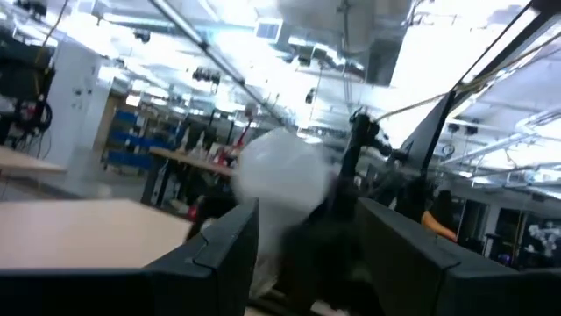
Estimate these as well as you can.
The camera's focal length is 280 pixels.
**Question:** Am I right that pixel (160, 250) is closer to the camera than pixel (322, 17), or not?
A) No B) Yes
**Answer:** B)

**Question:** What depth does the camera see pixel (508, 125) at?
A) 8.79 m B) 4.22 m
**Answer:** B)

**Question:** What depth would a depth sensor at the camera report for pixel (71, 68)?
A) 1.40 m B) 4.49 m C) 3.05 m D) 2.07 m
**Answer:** B)

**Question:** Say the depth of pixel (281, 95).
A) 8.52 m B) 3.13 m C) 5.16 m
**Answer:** C)

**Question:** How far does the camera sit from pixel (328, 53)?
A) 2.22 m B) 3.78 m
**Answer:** B)

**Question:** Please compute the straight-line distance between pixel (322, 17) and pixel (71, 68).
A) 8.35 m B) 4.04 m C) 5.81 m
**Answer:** B)

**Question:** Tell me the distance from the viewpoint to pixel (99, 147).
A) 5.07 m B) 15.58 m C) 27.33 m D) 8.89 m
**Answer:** A)

